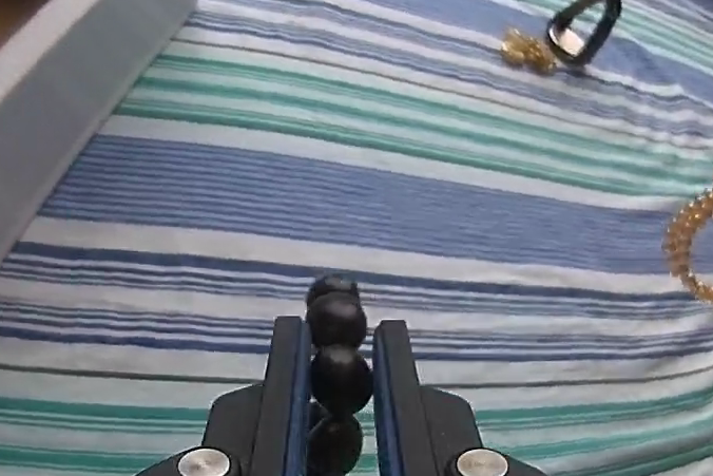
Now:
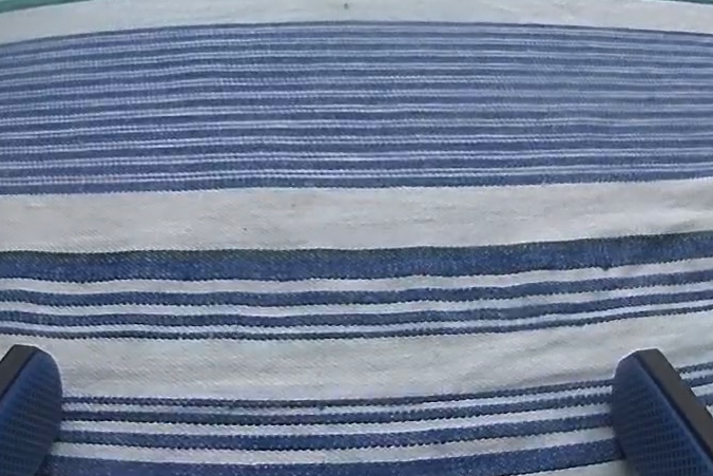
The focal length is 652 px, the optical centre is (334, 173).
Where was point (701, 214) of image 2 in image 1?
[518, 278]
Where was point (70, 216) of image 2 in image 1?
[279, 248]
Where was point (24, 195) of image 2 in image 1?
[254, 235]
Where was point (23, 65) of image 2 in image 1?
[231, 162]
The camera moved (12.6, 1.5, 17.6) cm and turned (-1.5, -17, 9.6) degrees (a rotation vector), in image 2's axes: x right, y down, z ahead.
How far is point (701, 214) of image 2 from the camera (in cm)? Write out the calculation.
Match in image 1: (518, 278)
Lens distortion: too large to triangulate
Depth by eye ≈ 12.9 cm
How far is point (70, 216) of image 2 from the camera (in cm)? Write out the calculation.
Match in image 1: (279, 248)
Lens distortion: too large to triangulate
Depth by eye ≈ 12.9 cm
